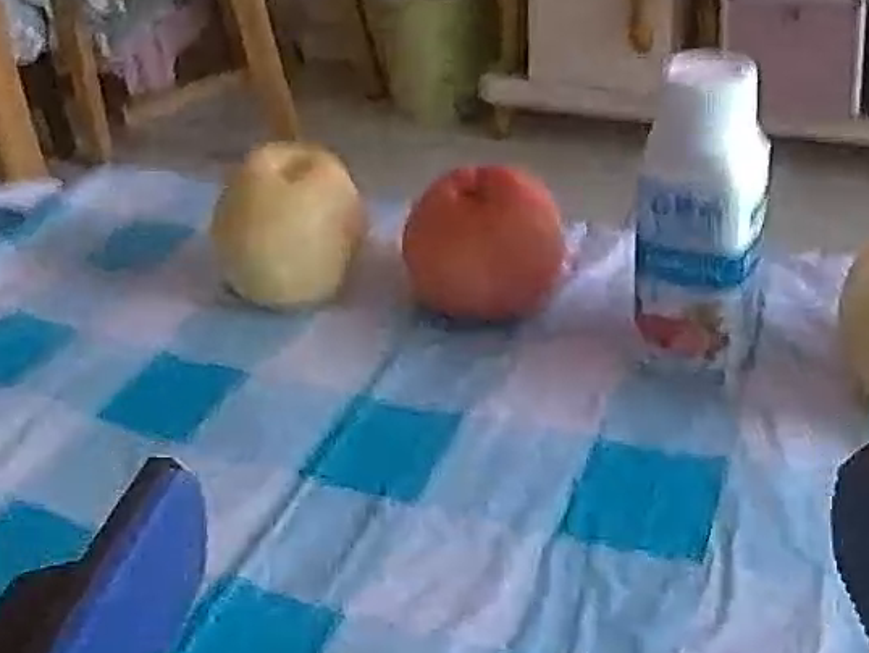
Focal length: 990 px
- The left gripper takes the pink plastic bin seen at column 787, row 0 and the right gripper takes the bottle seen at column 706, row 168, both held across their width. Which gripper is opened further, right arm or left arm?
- Left arm
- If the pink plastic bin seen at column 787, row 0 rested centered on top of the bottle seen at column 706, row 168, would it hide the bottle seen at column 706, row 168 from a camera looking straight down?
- Yes
